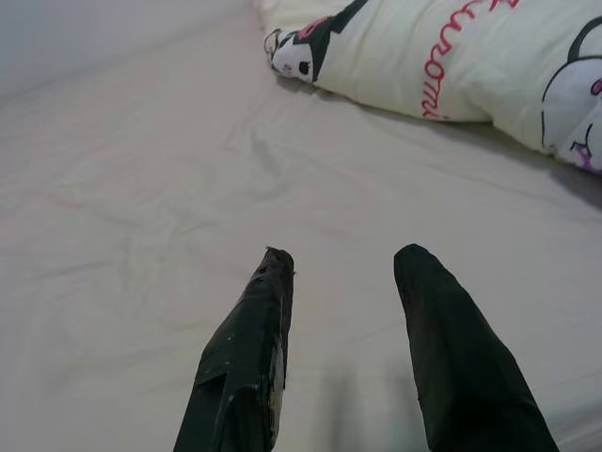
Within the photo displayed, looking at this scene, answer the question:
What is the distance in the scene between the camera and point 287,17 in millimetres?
551

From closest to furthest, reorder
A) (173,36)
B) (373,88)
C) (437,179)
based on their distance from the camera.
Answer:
(437,179) → (373,88) → (173,36)

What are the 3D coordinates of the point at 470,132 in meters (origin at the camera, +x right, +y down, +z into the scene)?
(0.159, -0.089, 0.370)

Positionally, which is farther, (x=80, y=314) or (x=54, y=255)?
(x=54, y=255)

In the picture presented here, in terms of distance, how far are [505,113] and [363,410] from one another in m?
0.253

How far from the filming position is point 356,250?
0.323m

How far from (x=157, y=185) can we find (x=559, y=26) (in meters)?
0.425

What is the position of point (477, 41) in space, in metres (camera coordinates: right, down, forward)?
(0.141, -0.150, 0.315)

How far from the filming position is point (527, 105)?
295mm

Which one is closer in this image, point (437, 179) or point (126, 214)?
point (437, 179)

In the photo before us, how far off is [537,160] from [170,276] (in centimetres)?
34.5

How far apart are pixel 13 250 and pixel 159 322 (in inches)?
10.56

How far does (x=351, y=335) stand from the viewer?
10.94 inches

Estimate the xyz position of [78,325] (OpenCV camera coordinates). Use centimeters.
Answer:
(-21.3, 9.5, 35.8)

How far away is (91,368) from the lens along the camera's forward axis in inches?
12.72

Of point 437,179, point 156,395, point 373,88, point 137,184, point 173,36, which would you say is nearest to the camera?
point 156,395

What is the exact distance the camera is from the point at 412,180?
35.5 centimetres

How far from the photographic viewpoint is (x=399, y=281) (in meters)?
0.101

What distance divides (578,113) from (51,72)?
3.214ft

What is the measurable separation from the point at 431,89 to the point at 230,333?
1.143 ft

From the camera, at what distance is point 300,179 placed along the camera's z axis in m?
0.403

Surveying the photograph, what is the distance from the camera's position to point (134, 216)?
1.453 ft

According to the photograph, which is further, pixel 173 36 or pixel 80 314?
pixel 173 36
